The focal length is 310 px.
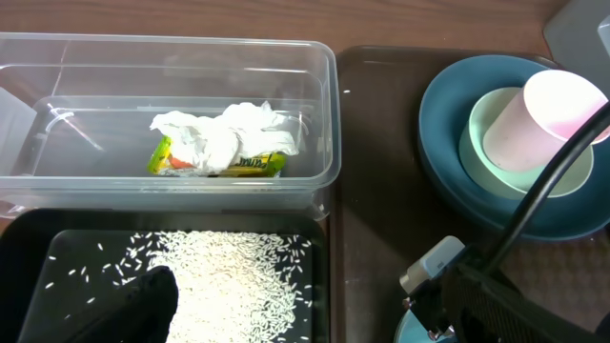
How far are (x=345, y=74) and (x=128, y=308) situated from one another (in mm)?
353

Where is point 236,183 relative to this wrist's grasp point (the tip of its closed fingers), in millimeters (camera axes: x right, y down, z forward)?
(-48, -26, 121)

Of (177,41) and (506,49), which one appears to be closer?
(177,41)

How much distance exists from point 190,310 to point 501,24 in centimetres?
52.2

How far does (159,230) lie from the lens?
294mm

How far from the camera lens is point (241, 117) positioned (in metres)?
0.31

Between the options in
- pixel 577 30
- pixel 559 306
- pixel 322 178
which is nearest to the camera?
pixel 322 178

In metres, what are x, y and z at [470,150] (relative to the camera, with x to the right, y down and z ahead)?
(0.160, -0.021, 0.303)

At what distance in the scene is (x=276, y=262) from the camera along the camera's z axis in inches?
11.36

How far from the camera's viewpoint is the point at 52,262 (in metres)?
0.28

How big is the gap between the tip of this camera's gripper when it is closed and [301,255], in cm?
20.2

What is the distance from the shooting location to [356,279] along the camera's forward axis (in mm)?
286

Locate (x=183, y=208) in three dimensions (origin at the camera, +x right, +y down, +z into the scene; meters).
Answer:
(-0.110, 0.032, 0.274)

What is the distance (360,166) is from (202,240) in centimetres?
17.6

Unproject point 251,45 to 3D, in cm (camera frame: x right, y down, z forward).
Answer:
(-4.8, -10.9, 26.5)

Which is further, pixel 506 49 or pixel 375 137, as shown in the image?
pixel 506 49

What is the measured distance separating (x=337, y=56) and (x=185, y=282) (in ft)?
0.98

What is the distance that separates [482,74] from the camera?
1.146 feet

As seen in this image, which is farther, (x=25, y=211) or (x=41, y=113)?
(x=41, y=113)

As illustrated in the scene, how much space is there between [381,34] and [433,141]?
0.577 feet

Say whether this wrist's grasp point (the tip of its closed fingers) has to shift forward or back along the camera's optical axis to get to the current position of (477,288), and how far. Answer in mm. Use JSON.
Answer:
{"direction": "back", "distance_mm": 18}

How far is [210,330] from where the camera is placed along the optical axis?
0.26 m

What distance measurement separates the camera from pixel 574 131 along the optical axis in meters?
0.27

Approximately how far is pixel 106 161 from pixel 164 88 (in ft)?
0.32

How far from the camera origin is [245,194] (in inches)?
9.98

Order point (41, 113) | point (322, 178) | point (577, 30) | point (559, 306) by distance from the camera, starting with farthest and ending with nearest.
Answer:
1. point (577, 30)
2. point (41, 113)
3. point (559, 306)
4. point (322, 178)

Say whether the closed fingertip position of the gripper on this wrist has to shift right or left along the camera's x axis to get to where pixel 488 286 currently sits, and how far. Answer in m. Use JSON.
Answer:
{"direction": "right", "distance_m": 0.045}
